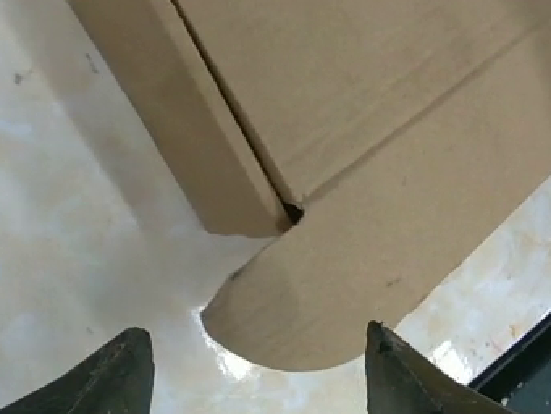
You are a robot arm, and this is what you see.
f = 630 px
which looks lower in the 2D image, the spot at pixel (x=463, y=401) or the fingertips The spot at pixel (x=463, y=401)
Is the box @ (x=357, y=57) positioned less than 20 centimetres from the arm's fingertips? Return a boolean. True
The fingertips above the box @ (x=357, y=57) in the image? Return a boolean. False
